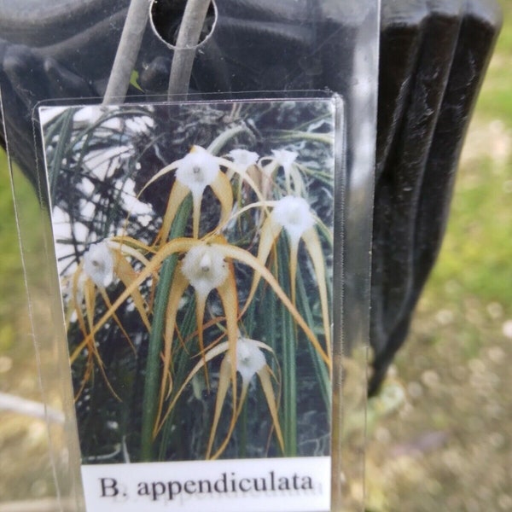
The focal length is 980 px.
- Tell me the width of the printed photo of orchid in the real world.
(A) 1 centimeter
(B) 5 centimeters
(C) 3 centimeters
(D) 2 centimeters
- (C) 3 centimeters
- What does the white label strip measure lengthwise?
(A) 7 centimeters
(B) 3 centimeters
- (B) 3 centimeters
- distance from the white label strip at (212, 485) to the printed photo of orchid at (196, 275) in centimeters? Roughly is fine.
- 3 centimeters
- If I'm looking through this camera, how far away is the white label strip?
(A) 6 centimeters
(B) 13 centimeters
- (B) 13 centimeters
